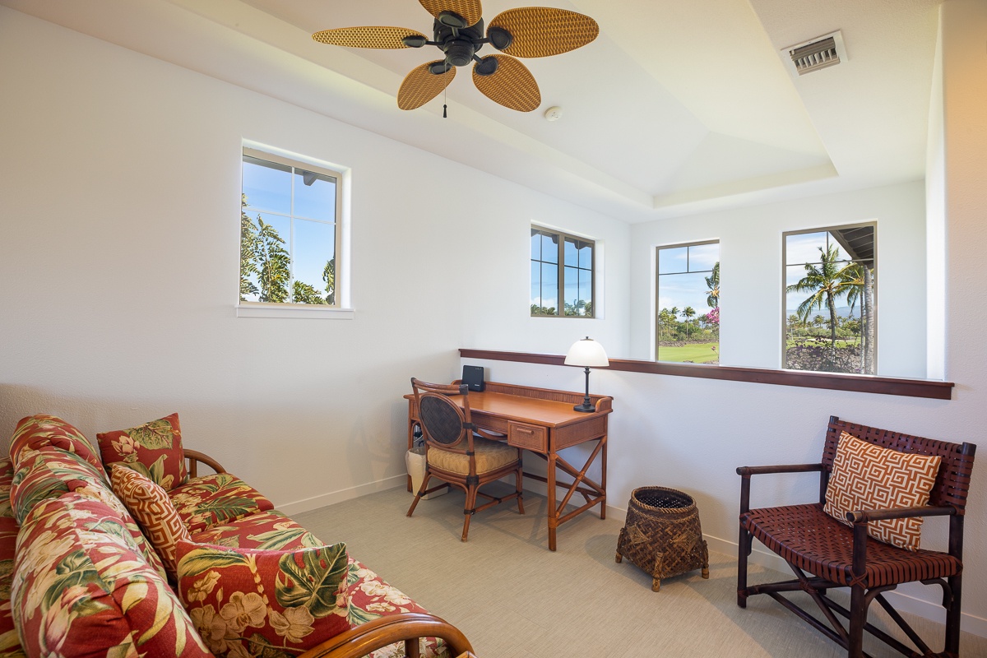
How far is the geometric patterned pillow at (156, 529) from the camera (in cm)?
149.3
